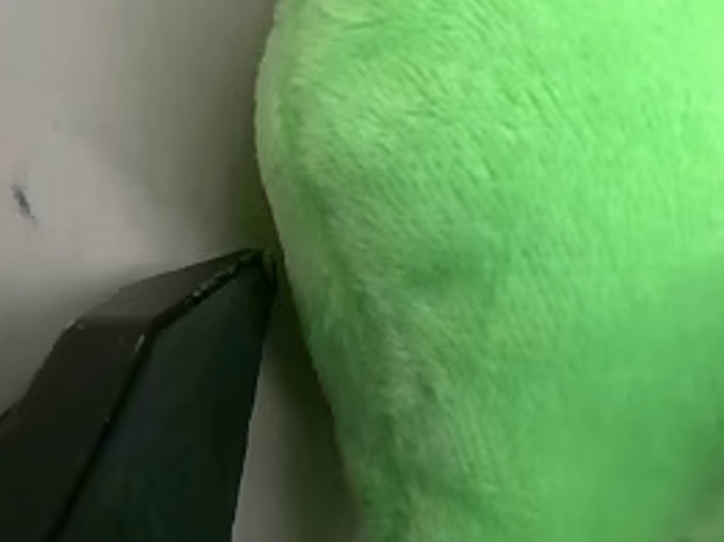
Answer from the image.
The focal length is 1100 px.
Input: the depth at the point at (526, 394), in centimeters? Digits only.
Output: 9
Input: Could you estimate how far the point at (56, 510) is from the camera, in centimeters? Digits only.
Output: 7
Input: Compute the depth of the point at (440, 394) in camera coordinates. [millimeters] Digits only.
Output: 91
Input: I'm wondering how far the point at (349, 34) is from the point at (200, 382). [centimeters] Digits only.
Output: 3
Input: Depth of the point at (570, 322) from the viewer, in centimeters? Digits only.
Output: 9
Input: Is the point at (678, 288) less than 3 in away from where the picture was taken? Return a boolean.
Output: False
